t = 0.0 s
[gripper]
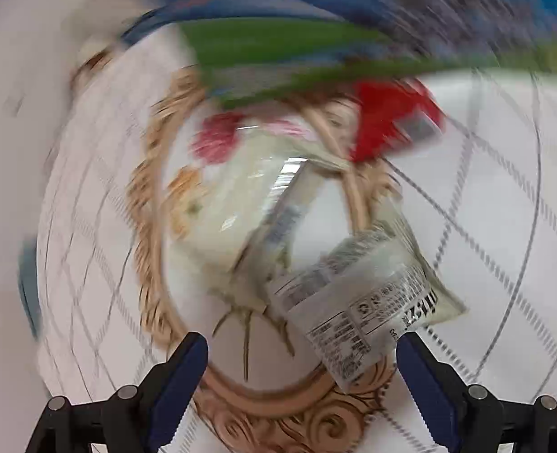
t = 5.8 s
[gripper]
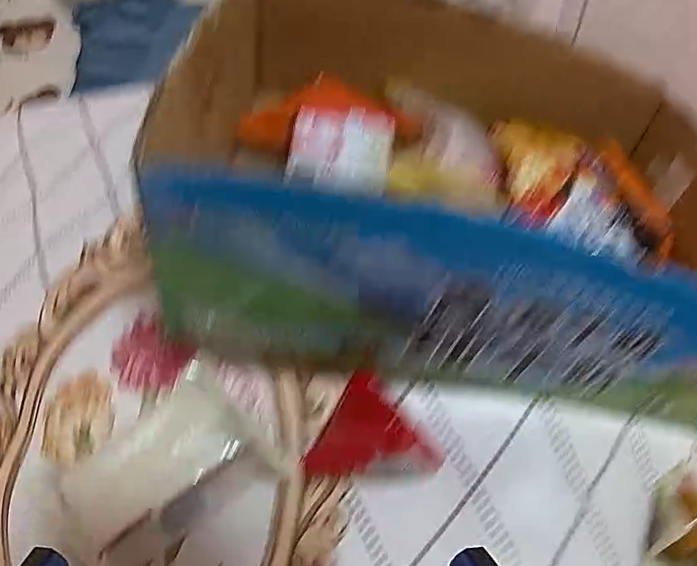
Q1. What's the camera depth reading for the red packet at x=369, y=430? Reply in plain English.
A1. Close to 21.4 cm.

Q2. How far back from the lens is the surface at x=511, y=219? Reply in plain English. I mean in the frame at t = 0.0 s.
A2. Depth: 12.4 cm.

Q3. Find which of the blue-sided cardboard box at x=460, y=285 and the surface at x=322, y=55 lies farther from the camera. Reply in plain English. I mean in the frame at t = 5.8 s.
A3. That's the surface at x=322, y=55.

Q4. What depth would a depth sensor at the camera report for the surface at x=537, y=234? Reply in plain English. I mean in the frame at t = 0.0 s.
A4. About 11.5 cm from the camera.

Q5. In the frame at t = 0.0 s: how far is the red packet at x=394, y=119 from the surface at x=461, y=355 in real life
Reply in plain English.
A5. The distance is about 14.9 cm.

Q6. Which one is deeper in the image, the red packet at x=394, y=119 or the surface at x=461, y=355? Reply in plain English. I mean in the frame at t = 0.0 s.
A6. It would be the red packet at x=394, y=119.

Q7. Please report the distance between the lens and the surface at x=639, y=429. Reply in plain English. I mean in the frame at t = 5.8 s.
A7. 25.2 cm, roughly.

